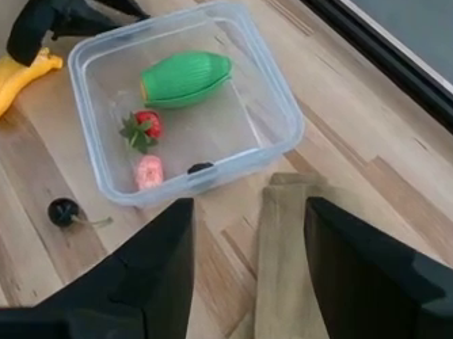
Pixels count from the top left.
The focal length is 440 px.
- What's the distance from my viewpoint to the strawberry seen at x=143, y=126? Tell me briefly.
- Along the camera's viewing axis, the strawberry seen at x=143, y=126 is 0.394 m out.
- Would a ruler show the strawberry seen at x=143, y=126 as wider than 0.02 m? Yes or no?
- yes
